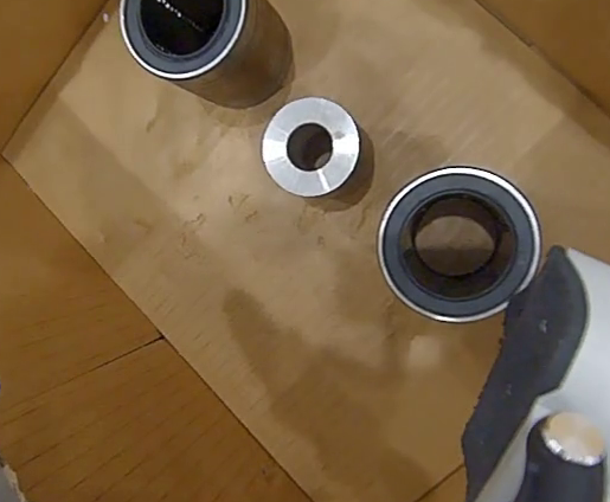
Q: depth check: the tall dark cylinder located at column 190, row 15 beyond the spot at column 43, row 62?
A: nope
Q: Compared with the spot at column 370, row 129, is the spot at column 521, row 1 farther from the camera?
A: nope
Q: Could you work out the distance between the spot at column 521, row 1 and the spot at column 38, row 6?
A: 20.9 centimetres
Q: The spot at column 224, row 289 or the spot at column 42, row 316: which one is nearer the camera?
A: the spot at column 42, row 316
